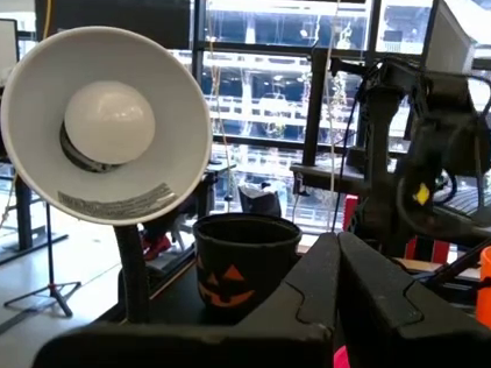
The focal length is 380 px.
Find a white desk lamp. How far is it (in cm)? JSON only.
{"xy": [105, 126], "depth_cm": 25.6}
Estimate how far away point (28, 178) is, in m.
0.23
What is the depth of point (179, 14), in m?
3.19
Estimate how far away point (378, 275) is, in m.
0.08
